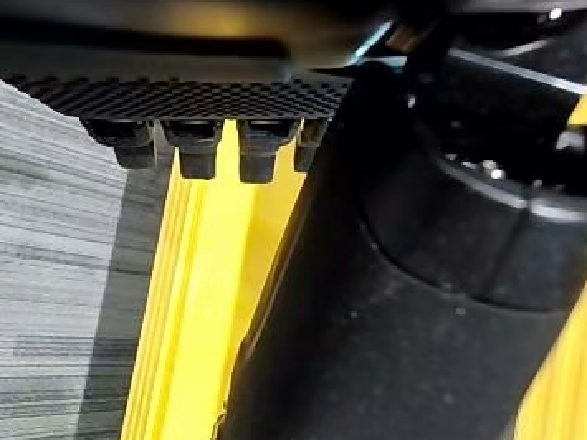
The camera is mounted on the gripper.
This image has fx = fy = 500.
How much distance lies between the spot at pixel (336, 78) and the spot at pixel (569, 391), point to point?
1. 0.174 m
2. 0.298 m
2.
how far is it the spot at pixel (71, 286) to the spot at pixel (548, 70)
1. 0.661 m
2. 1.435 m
1.
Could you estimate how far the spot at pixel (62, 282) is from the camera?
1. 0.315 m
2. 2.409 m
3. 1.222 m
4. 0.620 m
4.
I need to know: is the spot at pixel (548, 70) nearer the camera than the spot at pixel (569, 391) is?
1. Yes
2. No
1.
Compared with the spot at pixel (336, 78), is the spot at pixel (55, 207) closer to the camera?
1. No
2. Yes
1.
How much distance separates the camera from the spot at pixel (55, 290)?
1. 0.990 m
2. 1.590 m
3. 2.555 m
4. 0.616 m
4.
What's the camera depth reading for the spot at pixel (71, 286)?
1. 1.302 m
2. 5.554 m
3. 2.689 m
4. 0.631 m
4.
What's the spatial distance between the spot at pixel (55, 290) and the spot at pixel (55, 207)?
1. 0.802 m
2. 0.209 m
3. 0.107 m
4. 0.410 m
3.
